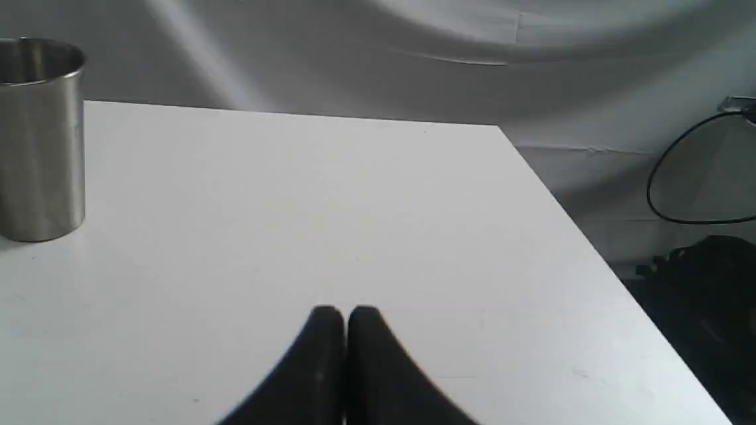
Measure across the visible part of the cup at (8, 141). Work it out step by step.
Actual span: about 13.9 cm
Opposite edges: (8, 39), (8, 239)
Span in pixels = 239 - 39 = 200 px
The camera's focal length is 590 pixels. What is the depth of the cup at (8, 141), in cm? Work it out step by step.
Distance from the camera = focal length * actual span / span in pixels = 590 * 13.9 / 200 = 41.0 cm
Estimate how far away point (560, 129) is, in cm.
111.3
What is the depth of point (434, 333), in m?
0.40
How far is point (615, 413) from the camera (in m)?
0.37
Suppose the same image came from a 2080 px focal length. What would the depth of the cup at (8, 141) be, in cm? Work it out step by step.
Distance from the camera = focal length * actual span / span in pixels = 2080 * 13.9 / 200 = 144.6 cm
